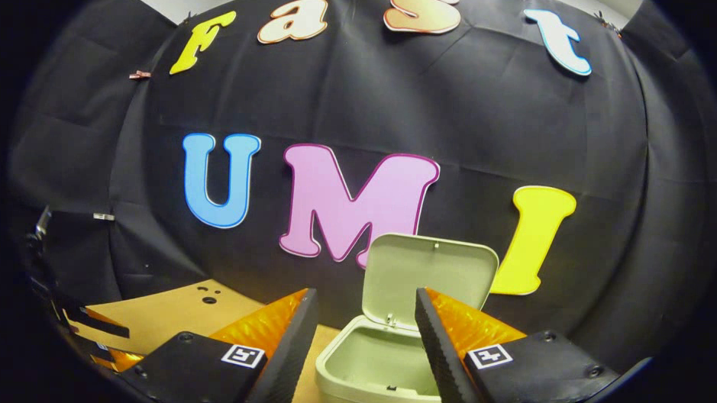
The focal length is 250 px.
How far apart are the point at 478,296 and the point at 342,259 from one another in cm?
32.7

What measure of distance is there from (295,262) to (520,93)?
2.286 ft

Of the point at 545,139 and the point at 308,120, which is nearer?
the point at 545,139

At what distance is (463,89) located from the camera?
423 mm

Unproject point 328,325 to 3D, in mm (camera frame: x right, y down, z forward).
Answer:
(-95, 435, 667)

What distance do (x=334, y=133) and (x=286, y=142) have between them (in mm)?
122

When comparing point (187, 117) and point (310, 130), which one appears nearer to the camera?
point (310, 130)

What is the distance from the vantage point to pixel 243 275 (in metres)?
0.710

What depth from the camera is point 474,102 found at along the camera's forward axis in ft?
1.379

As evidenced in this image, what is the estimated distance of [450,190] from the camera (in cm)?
45.7

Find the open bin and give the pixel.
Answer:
(379,378)

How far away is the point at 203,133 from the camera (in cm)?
58.6

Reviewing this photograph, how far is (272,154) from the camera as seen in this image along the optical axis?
1.829 feet

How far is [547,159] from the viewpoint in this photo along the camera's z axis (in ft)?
1.268

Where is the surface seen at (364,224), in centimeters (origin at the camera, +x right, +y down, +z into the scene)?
(1.3, 5.6, 51.7)

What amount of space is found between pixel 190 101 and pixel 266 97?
1.001 feet

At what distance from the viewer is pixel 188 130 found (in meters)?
0.598

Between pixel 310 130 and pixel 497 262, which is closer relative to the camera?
pixel 497 262
